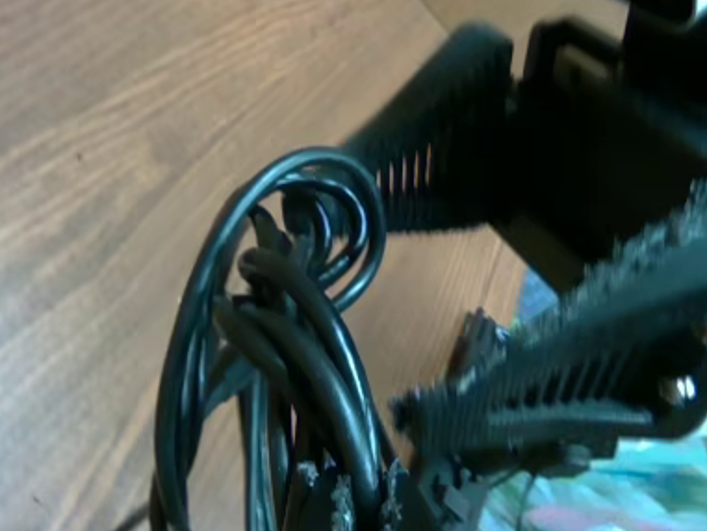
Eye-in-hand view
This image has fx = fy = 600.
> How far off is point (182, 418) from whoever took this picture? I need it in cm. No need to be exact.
Around 11cm.
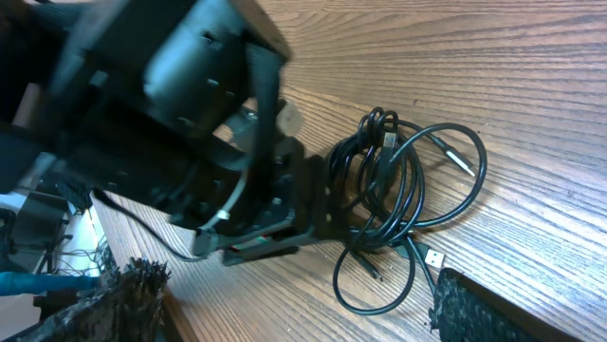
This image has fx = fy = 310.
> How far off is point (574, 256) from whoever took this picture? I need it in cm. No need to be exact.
Around 20cm.
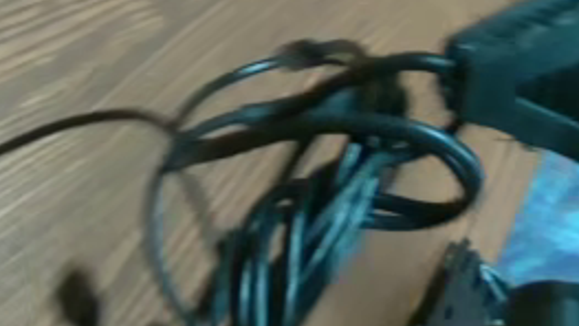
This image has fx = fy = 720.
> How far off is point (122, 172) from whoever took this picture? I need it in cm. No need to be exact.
Around 43cm.
